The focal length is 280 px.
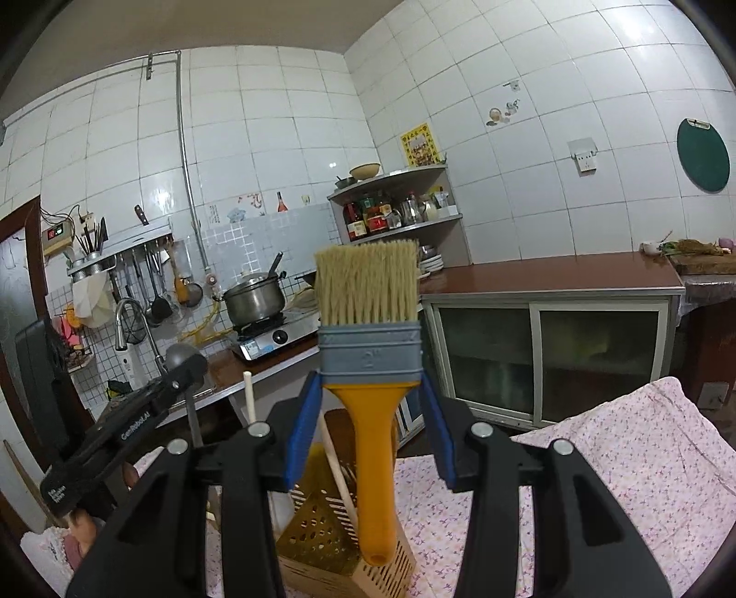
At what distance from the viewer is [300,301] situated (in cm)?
142.0

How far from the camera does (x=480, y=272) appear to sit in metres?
1.384

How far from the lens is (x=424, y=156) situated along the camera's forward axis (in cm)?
162.5

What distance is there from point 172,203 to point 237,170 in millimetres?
401

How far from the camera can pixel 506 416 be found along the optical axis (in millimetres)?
1117

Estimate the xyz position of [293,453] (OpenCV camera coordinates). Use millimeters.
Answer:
(-23, 46, 75)

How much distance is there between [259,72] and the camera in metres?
1.311

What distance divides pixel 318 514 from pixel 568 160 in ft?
5.067

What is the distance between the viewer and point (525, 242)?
1340 millimetres

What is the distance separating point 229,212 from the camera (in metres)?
1.293

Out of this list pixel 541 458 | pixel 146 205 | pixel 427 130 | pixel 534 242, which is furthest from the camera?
pixel 427 130

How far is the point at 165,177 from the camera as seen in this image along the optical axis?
106.4 cm

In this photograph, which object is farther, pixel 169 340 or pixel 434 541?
pixel 169 340

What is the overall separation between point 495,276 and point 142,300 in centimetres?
161.2

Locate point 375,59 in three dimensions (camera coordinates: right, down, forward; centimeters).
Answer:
(4.6, -180.1, 152.4)

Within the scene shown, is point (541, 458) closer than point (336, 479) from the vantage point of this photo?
Yes

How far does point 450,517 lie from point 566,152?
1485 millimetres
